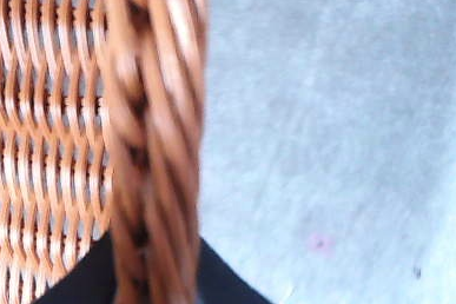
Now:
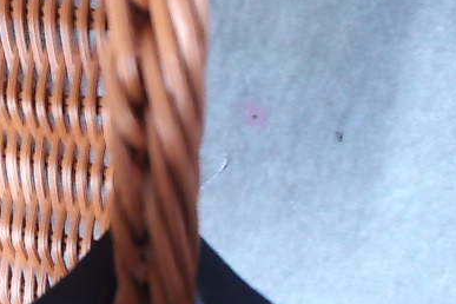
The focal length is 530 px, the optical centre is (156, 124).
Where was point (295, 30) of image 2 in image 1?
[360, 156]
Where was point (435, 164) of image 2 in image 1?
out of view
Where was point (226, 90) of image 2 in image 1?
[288, 215]
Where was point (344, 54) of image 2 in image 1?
[418, 184]
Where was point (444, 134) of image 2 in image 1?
out of view
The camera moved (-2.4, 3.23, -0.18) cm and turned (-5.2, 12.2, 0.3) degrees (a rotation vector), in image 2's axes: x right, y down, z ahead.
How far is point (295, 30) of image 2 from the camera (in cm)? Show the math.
In image 1: (360, 156)
Lens distortion: small
With the camera's turn undone = (360, 156) rotated by (5.2, -12.2, -0.3) degrees = (238, 107)
Shift in y = 107 - 30 = 77 px
Pixels from centre = 107 - 124 = -17 px
Depth = (focal length × move down - pixels from centre × move ahead) / shift = (530 × 3.23 - (-17) × (-0.18)) / 77 = (1711.9 - 3.06) / 77 = 1708.84 / 77 = 22.2 cm
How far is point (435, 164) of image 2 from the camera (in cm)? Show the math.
In image 1: out of view, so can't triangulate
Estimated depth ≈ 23.0 cm
